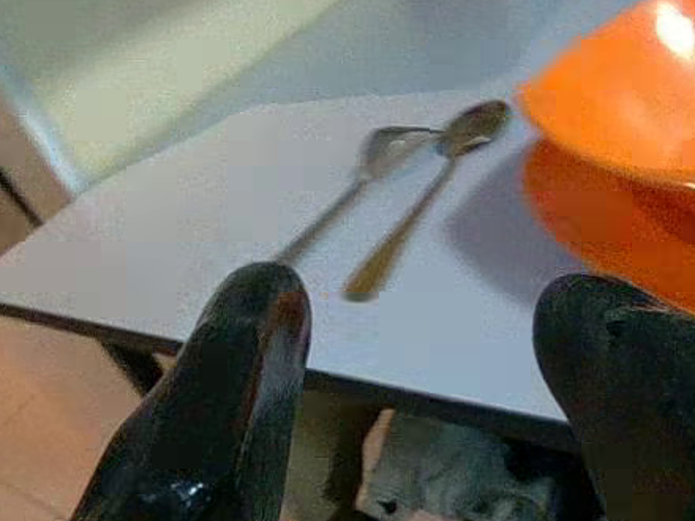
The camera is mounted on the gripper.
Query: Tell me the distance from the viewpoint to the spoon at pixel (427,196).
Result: I'd say 13.2 inches.
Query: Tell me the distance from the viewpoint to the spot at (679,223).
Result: I'd say 9.5 inches.
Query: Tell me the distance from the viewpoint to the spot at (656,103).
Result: I'd say 11.1 inches.
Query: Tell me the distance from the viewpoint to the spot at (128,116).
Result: I'd say 22.9 inches.
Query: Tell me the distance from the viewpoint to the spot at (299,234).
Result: I'd say 13.8 inches.
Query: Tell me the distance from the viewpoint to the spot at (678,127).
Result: I'd say 11.1 inches.
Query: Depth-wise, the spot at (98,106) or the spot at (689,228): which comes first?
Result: The spot at (689,228) is nearer the lens.
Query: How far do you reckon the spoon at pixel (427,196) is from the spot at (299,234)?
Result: My estimate is 2.8 inches.
